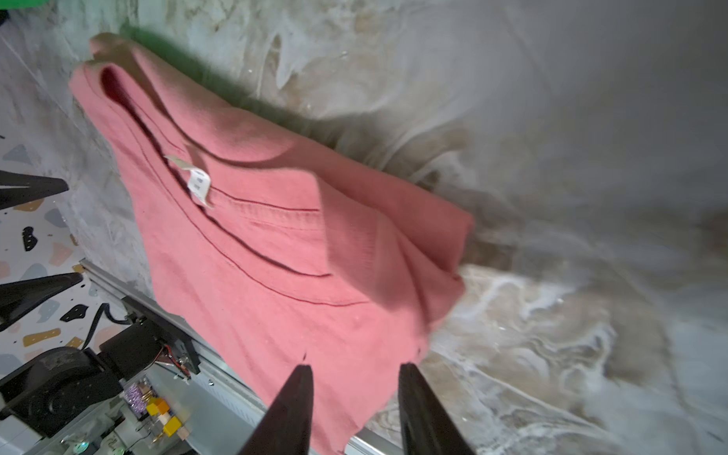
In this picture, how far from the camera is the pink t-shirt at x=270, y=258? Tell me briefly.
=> The camera is separated from the pink t-shirt at x=270, y=258 by 15.4 cm.
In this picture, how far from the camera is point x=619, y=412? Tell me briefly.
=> The camera is separated from point x=619, y=412 by 11.1 cm.
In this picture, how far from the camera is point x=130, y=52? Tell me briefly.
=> The camera is separated from point x=130, y=52 by 15.5 cm.
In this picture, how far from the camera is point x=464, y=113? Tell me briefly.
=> The camera is separated from point x=464, y=113 by 9.8 cm.
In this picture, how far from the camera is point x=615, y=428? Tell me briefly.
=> The camera is separated from point x=615, y=428 by 11.4 cm.
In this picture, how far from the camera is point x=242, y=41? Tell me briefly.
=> The camera is separated from point x=242, y=41 by 13.3 cm.
